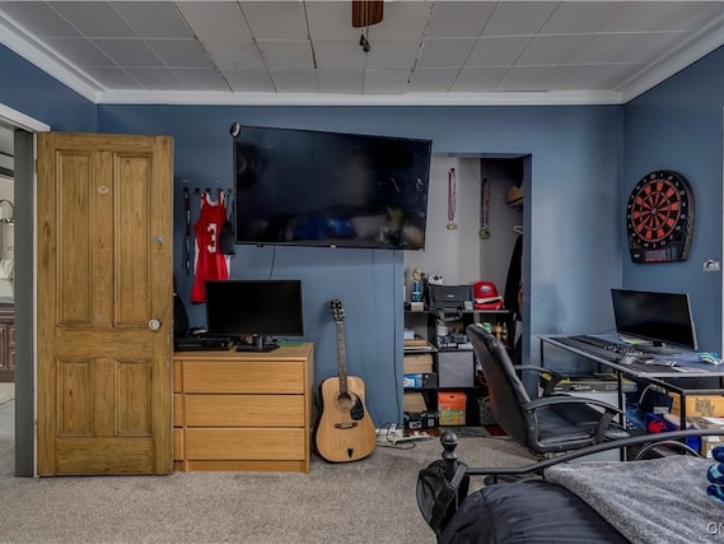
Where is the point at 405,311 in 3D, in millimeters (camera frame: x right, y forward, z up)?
(366, 3558, -337)

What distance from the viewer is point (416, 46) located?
256cm

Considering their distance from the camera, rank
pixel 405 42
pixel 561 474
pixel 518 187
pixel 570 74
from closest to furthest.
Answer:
pixel 561 474 < pixel 405 42 < pixel 570 74 < pixel 518 187

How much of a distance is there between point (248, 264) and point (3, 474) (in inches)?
81.0

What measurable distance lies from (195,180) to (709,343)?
11.8 feet

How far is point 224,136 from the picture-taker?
10.5 feet

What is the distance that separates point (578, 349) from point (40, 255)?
137 inches

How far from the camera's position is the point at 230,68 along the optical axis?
280 centimetres

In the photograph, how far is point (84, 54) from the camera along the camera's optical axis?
8.55ft

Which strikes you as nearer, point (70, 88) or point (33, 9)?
point (33, 9)

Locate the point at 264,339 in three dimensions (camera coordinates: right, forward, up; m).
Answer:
(-0.68, 2.87, -0.47)

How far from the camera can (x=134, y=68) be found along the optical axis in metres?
2.79

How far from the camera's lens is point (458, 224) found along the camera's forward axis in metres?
3.93

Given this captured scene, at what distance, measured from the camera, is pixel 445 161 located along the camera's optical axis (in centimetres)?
390

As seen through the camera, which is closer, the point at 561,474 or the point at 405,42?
the point at 561,474

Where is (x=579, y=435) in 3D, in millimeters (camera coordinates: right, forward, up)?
(1067, 2071, -801)

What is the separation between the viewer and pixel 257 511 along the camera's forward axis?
2231mm

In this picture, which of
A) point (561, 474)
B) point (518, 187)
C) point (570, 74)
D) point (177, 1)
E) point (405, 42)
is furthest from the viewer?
point (518, 187)

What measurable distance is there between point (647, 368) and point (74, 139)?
358cm

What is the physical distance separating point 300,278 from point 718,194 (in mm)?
2693

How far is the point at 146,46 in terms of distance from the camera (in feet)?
8.31

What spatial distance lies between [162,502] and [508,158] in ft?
11.8
